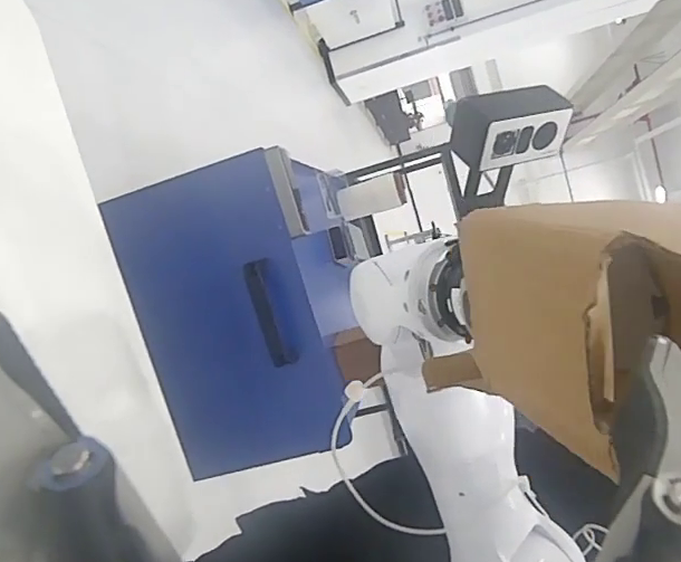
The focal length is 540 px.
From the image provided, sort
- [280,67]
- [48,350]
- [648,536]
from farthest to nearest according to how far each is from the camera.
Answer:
[280,67] → [48,350] → [648,536]

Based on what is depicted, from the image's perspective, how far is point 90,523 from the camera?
7.4cm

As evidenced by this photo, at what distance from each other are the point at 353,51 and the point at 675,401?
6.782 meters

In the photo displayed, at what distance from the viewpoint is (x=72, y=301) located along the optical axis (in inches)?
19.63

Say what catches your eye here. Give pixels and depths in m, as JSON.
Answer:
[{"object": "carton", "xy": [578, 284], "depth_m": 0.163}]

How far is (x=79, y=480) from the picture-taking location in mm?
77

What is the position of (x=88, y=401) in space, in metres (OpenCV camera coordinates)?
(-0.222, 0.106, 0.478)

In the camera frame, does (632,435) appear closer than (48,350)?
Yes

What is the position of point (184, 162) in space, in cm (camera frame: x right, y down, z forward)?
(-67.4, -51.2, 240.7)

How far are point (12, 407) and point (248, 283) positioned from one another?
60.3 cm

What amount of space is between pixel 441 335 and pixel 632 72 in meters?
8.158

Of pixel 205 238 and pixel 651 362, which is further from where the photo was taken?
pixel 205 238

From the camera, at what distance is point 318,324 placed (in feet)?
2.333

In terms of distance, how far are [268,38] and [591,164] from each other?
5067mm

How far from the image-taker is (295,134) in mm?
4483

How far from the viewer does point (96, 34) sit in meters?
2.006

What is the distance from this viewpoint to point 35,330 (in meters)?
0.446

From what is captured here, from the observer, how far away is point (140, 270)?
71.6 centimetres
